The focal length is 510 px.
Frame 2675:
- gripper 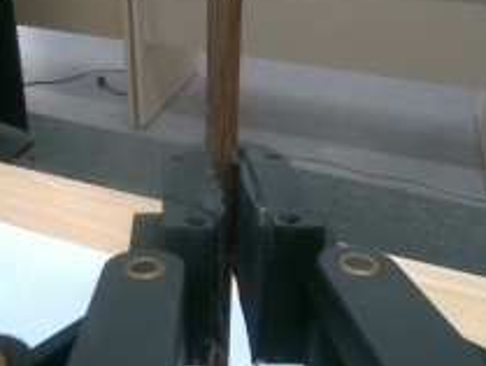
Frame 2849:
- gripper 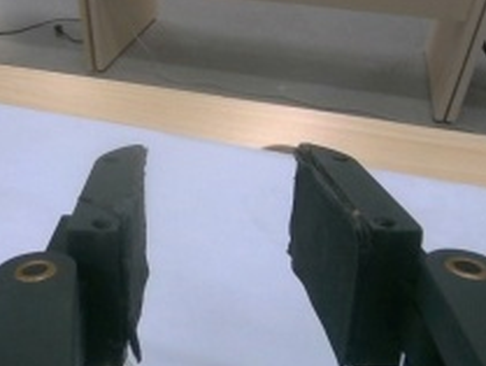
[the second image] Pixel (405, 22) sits 235 cm from the camera.
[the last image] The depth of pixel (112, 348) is 8 cm.
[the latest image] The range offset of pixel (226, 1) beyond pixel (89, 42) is 72 cm.
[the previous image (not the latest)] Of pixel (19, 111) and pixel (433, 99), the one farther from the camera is pixel (433, 99).
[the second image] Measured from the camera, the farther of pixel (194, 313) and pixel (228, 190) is pixel (228, 190).
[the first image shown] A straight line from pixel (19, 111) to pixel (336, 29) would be 97 cm long.
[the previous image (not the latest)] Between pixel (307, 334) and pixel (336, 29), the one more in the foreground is pixel (307, 334).
